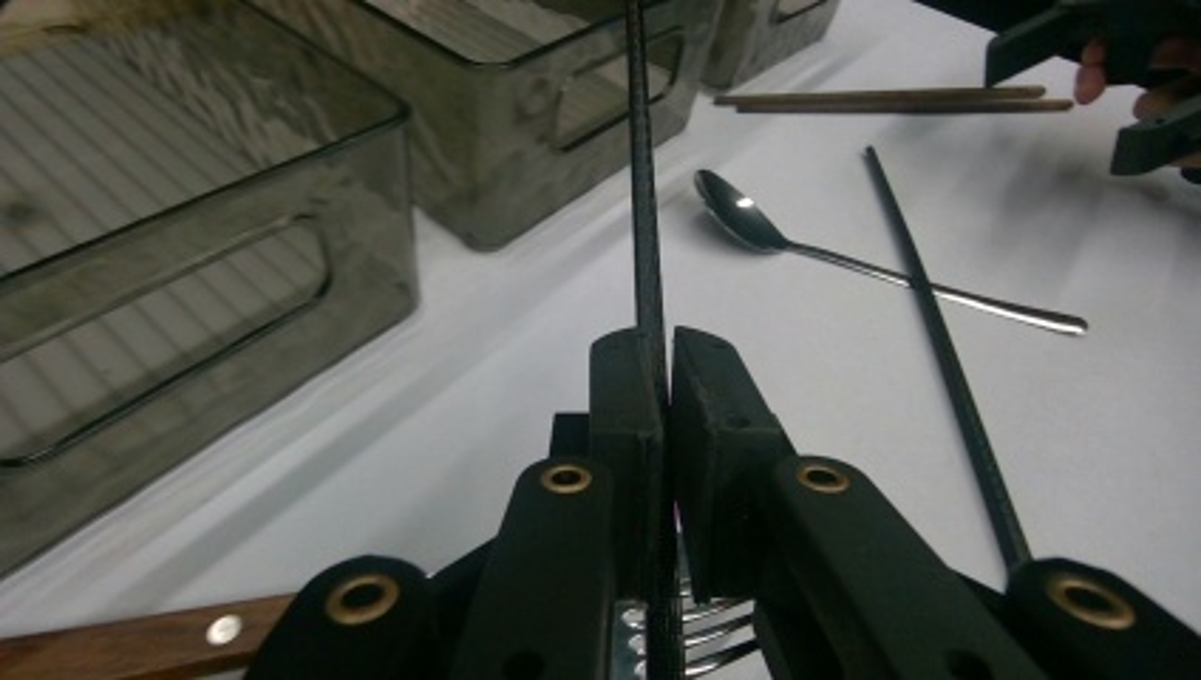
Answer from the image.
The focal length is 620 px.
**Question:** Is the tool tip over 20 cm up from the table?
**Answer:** no

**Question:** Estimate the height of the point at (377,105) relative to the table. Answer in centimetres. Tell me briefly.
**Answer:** Relative to the table, the height of the point at (377,105) is 7.2 cm.

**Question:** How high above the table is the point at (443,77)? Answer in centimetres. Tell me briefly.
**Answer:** Relative to the table, the height of the point at (443,77) is 6.9 cm.

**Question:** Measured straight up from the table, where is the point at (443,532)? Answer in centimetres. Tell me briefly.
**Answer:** Measured up from the table, the point at (443,532) is at 0.0 cm.

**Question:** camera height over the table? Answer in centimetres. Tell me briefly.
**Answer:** The lens's height over the table is 17.2 cm.

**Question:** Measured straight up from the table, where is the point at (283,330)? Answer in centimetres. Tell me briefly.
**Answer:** Relative to the table, the height of the point at (283,330) is 2.8 cm.

